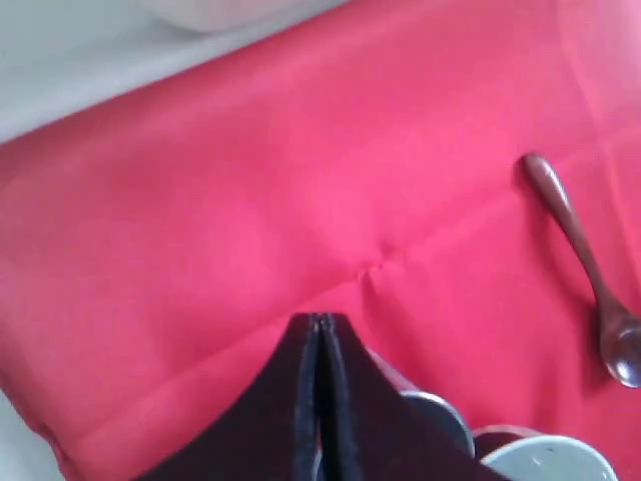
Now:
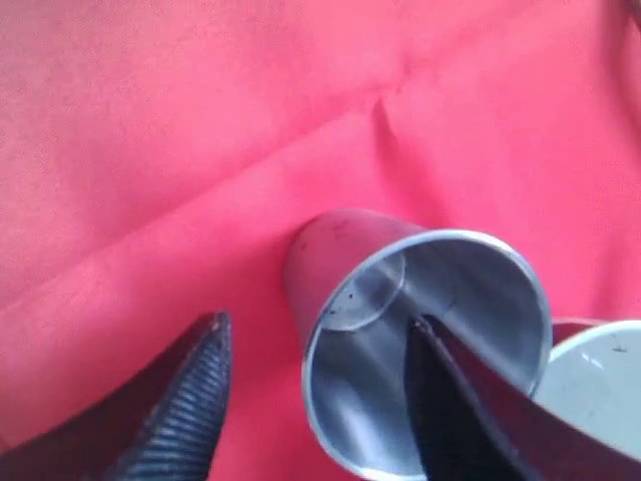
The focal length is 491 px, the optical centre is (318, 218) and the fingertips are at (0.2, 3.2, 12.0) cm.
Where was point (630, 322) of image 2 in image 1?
[563, 438]
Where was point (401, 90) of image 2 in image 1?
[382, 267]
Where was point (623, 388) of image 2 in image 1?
out of view
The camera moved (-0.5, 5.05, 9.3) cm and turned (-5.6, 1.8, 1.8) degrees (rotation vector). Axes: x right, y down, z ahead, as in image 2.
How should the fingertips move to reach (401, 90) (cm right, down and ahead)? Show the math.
Same point in image 1: (382, 267)
Lens distortion: small
Corrected for the turn = (382, 267) rotated by (5.6, -1.8, -1.8) degrees = (367, 217)
Shift in y = 217 - 90 = 127 px
Pixels from centre = 217 - 218 = -1 px
Depth = (focal length * move down - pixels from centre * move ahead) / shift = (491 * 5.05 - (-1) * 9.3) / 127 = (2479.55 - (-9.3)) / 127 = 2488.85 / 127 = 19.6 cm
Right of the camera = (x - centre x) * depth / focal length = (401 - 318) * 19.6 / 491 = 3.3 cm
Down from the camera = (y - centre y) * depth / focal length = (90 - 218) * 19.6 / 491 = -5.1 cm
Offset = (right, down, depth) - fingertips = (3.3, -5.1, 19.6) - (0.2, 3.2, 12.0) = (3.1, -8.3, 7.6) cm
Between the fingers? no
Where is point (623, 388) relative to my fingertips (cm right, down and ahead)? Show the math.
Same point in image 1: out of view, so can't triangulate
Depth ~ 24.6 cm
Right of the camera ~ 15.1 cm
Down from the camera ~ 8.4 cm
Offset = (right, down, depth) - fingertips = (15.1, 8.4, 24.6) - (0.2, 3.2, 12.0) = (14.9, 5.2, 12.6) cm
Between the fingers? no
